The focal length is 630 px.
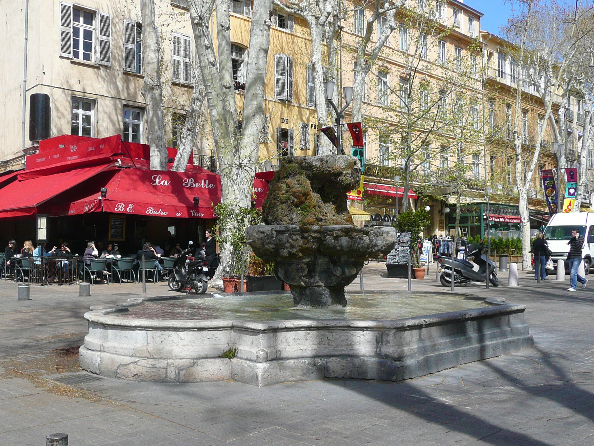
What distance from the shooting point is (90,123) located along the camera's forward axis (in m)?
22.0

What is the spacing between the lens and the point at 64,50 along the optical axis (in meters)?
21.1

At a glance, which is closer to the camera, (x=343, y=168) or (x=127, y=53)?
(x=343, y=168)

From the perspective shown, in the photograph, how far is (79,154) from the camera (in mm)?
19761

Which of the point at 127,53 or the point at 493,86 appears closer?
the point at 127,53

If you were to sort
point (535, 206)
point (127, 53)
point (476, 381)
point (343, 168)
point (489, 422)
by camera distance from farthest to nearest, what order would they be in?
1. point (535, 206)
2. point (127, 53)
3. point (343, 168)
4. point (476, 381)
5. point (489, 422)

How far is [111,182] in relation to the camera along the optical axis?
1777cm

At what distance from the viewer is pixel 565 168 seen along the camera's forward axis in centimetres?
3243

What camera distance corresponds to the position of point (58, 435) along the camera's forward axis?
234 centimetres

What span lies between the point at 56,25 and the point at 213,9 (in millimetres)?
5462

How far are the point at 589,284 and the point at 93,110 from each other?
17211mm

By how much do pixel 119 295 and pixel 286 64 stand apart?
16.2 metres

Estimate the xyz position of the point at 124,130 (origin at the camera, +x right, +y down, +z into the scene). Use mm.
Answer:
(-6408, -3433, 22944)

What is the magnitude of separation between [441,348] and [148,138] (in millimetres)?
14642

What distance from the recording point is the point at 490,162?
129 feet

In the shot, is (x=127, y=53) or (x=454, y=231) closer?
(x=127, y=53)

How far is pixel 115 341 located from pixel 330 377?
216 cm

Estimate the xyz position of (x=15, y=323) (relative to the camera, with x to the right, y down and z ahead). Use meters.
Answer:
(-4.54, 1.63, 9.95)

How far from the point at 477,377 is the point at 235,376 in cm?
241

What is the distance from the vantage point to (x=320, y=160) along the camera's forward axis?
25.5 ft

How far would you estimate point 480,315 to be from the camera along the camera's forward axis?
24.0 ft

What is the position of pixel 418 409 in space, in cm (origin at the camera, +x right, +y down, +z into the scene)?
(97, 150, 518)

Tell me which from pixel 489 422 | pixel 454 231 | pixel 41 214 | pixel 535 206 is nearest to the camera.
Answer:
pixel 489 422
